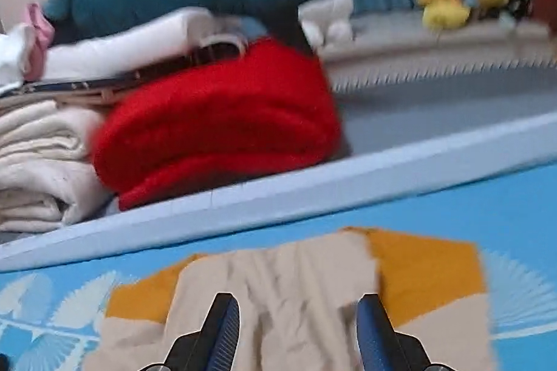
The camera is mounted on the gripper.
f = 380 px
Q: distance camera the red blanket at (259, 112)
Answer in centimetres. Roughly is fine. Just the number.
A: 67
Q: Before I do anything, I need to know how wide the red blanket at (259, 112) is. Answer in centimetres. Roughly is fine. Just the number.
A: 25
